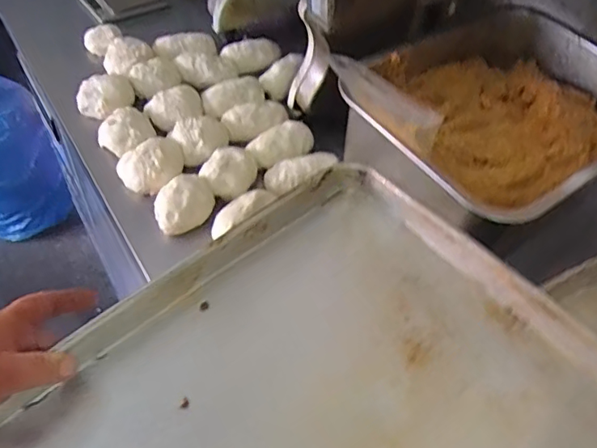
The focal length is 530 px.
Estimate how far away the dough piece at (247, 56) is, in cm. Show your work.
Endpoints: (223, 57), (276, 43)
Real size ≈ 8.6 cm
Size in the image = √((276 - 223)² + (57 - 43)²) = 55 px
Distance from the camera = focal length × real size / size in the image = 530 × 8.6 / 55 = 82.9 cm
